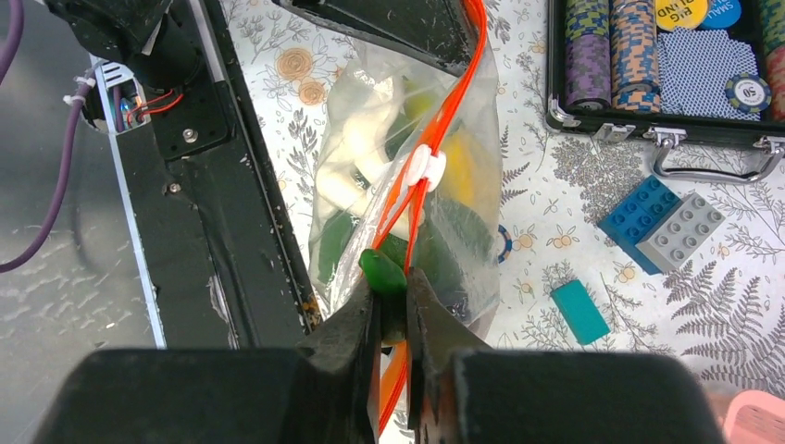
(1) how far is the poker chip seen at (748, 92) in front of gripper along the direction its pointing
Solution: 24.7 centimeters.
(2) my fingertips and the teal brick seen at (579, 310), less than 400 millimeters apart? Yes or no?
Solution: Yes.
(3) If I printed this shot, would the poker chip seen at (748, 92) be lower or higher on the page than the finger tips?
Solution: Higher.
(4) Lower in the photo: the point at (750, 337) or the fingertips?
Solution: The point at (750, 337).
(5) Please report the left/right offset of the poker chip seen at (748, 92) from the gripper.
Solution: 32.4 centimeters right.
